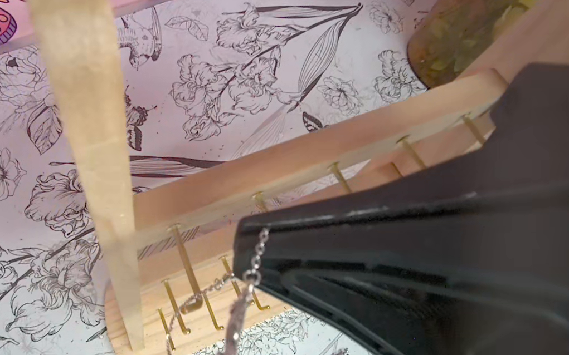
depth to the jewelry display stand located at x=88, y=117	62 millimeters
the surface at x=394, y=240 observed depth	91 millimeters
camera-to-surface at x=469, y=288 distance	91 millimeters
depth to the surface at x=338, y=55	593 millimeters
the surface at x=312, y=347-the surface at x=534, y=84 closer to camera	The surface at x=534, y=84
